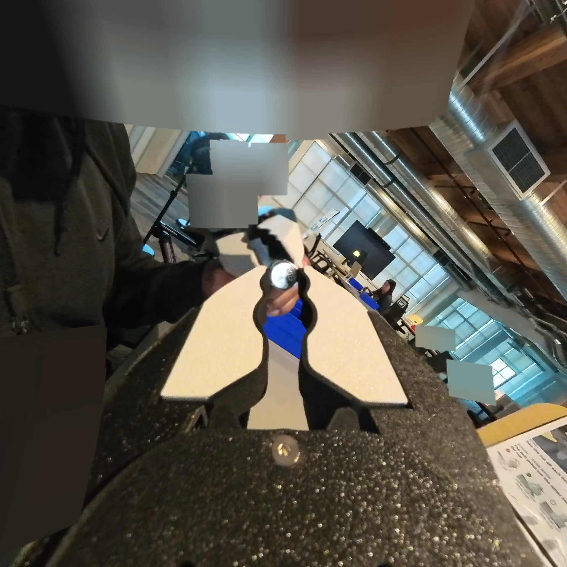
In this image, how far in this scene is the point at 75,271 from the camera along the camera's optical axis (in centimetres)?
21.6

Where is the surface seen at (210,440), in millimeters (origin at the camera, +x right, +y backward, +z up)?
(-15, -50, -33)

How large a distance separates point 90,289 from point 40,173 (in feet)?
0.354

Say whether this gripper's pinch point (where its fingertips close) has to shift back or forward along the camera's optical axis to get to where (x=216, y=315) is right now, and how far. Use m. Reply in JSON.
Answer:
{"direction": "back", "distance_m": 0.055}

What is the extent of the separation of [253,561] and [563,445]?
0.715 metres

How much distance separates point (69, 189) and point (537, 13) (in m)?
3.444

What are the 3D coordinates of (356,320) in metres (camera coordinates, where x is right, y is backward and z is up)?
(0.027, -0.087, -0.014)

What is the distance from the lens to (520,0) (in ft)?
6.234

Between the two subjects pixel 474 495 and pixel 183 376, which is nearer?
pixel 474 495

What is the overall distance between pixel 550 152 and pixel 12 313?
434.5cm

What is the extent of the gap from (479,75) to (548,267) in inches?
97.07

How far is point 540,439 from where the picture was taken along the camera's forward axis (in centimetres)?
46.6

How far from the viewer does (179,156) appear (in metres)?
4.055

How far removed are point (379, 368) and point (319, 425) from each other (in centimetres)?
49.8

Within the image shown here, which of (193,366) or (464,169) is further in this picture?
(464,169)

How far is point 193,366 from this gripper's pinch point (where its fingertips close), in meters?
0.086

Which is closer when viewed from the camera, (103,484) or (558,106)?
(103,484)

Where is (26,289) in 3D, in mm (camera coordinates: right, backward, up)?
(-189, -175, -5)

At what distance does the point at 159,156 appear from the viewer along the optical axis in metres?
3.520

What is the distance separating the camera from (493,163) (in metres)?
2.245

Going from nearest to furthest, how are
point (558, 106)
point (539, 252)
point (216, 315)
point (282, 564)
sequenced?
point (282, 564) → point (216, 315) → point (558, 106) → point (539, 252)

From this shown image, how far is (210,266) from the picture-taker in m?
0.308

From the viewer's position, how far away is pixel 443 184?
4.563 m

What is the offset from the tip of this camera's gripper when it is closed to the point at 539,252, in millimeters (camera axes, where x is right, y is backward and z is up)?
(3153, -2784, 373)

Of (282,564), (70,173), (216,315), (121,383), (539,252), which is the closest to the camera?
(282,564)

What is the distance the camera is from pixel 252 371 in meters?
0.069

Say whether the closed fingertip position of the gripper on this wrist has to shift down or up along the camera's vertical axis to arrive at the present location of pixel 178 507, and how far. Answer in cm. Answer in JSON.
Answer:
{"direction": "down", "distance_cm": 4.9}
